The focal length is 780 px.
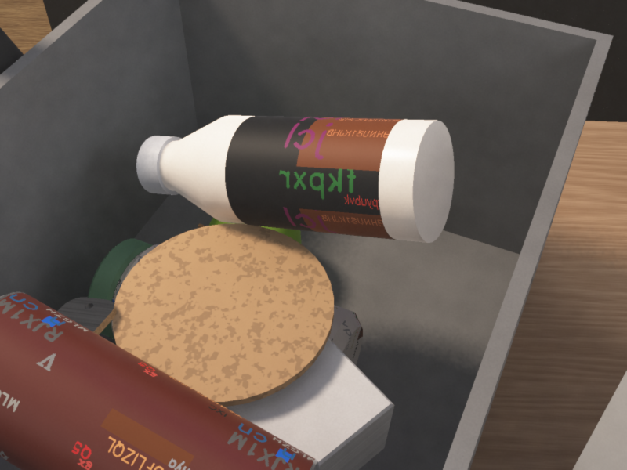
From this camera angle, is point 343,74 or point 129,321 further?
point 343,74

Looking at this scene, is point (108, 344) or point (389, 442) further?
point (389, 442)

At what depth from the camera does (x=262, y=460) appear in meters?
0.260

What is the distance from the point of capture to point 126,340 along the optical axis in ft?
1.096

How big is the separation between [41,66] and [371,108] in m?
0.195

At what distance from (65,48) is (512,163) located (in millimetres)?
259

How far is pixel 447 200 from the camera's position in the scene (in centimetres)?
35.6

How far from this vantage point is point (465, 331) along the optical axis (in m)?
0.473

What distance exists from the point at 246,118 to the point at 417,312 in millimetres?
181

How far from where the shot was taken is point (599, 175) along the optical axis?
56.8cm

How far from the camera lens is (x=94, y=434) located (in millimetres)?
255

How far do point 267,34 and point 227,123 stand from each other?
0.127 metres

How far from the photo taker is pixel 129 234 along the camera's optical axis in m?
0.518

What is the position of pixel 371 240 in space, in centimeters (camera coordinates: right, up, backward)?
(3.9, -0.3, -52.3)

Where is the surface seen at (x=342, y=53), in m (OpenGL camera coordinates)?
(0.017, 0.107, -0.460)

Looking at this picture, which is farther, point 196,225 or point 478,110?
point 196,225

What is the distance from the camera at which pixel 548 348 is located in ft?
1.536

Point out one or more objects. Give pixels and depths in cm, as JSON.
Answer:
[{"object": "coaster", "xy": [226, 311], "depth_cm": 34.4}]
